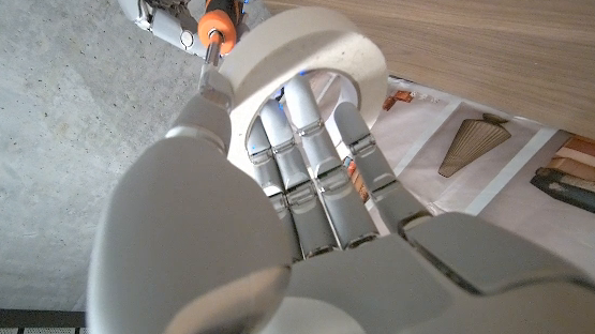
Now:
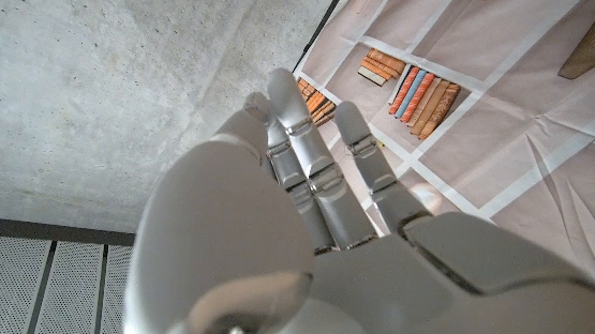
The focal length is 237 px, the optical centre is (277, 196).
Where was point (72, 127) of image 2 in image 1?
[1, 193]
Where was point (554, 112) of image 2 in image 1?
[440, 202]
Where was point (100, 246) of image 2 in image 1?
[12, 330]
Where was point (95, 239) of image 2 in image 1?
[8, 321]
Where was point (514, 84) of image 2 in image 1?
[411, 176]
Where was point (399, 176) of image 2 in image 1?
hidden
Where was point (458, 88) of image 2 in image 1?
hidden
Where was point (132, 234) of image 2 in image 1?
[59, 311]
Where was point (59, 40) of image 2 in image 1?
[3, 108]
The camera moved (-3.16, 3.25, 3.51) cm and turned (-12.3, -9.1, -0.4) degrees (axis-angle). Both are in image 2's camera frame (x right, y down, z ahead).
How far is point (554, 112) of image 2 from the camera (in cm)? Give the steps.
In image 1: (440, 202)
Lens distortion: small, but non-square pixels can throw off triangulation
Depth by eye ≈ 33.5 cm
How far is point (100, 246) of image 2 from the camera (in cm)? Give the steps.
In image 1: (12, 330)
Lens distortion: small, but non-square pixels can throw off triangulation
Depth by eye ≈ 121.3 cm
